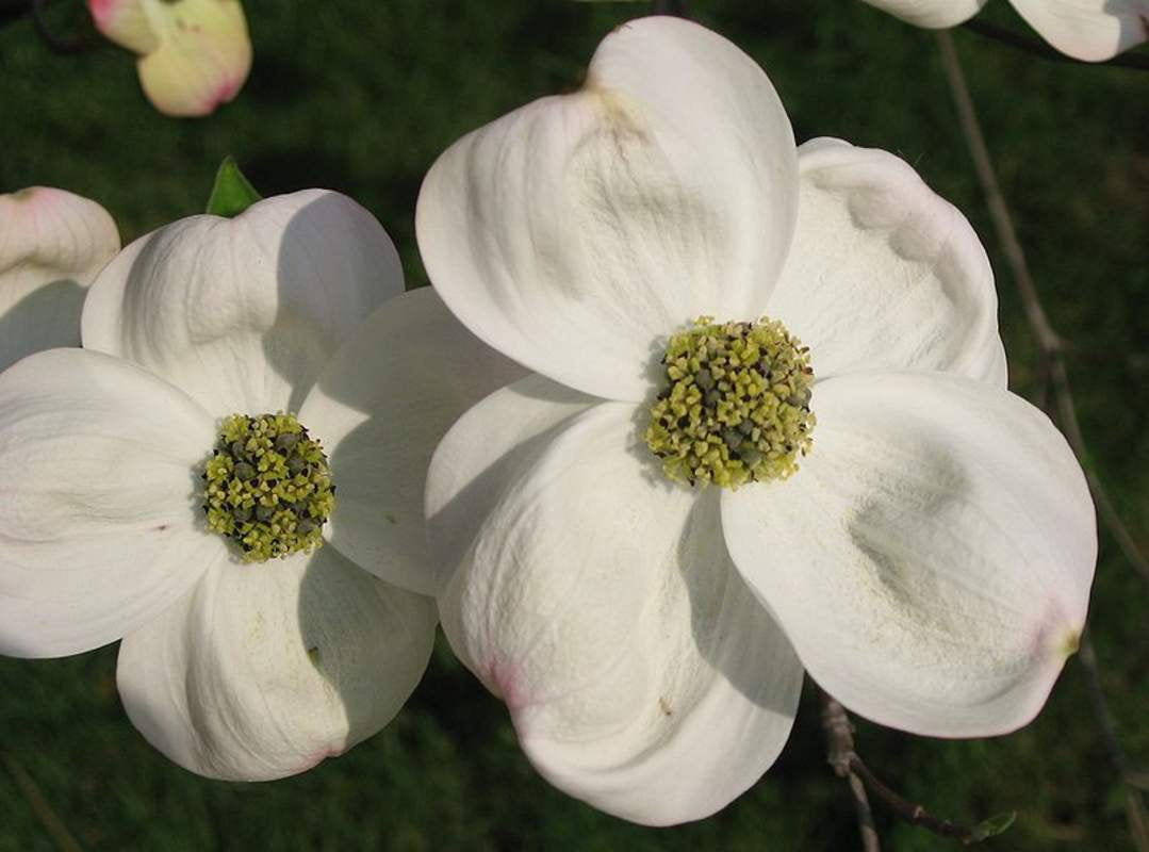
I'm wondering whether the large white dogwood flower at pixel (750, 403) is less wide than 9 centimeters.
Yes.

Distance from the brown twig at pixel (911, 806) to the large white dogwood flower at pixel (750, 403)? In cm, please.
4.5

